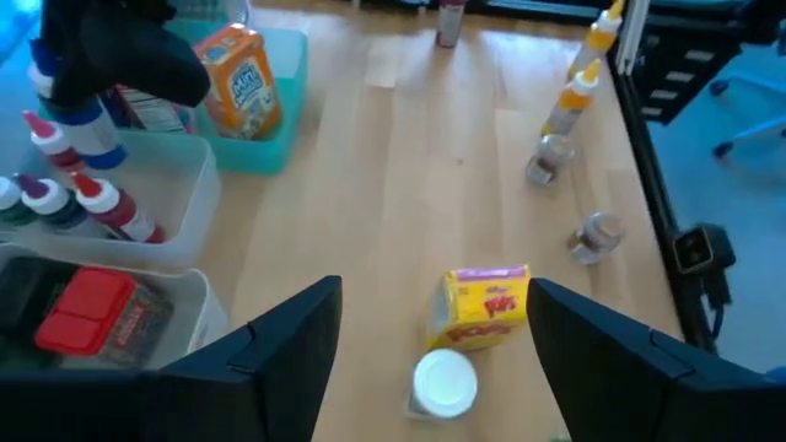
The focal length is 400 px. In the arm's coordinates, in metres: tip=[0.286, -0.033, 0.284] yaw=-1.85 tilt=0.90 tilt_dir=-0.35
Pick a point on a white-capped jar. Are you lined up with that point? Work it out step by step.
White-capped jar: at (445, 381)
Where the gripper would land if lowered straight down: (379, 414)
Offset right in the picture ≈ 0.040 m
Offset up in the picture ≈ 0.010 m
Picture right, in the arm's axes = (cos(yaw), sin(yaw)) = (cos(-1.85), sin(-1.85)) = (-0.276, -0.961)
Picture up, in the arm's axes = (-sin(yaw), cos(yaw)) = (0.961, -0.276)
Move = offset right × picture right + offset up × picture up = 0.040 × (-0.276, -0.961) + 0.010 × (0.961, -0.276) = (-0.001, -0.041) m
Target = tip + move = (0.286, -0.033) + (-0.001, -0.041) = (0.285, -0.074) m
Distance to move = √((-0.001)² + (-0.041)²) = 0.041 m
Lined up (within 0.02 m)? 0.041 ≥ 0.02, so no
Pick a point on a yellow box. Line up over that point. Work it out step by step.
Yellow box: at (484, 305)
Where the gripper would land if lowered straight down: (379, 414)
Offset right in the picture ≈ 0.067 m
Offset up in the picture ≈ 0.059 m
Picture right, in the arm's axes = (cos(yaw), sin(yaw)) = (cos(-1.85), sin(-1.85)) = (-0.276, -0.961)
Picture up, in the arm's axes = (-sin(yaw), cos(yaw)) = (0.961, -0.276)
Move = offset right × picture right + offset up × picture up = 0.067 × (-0.276, -0.961) + 0.059 × (0.961, -0.276) = (0.038, -0.081) m
Target = tip + move = (0.286, -0.033) + (0.038, -0.081) = (0.324, -0.114) m
Distance to move = √(0.038² + (-0.081)²) = 0.089 m
Lined up already (within 0.02 m)? 0.089 ≥ 0.02, so no
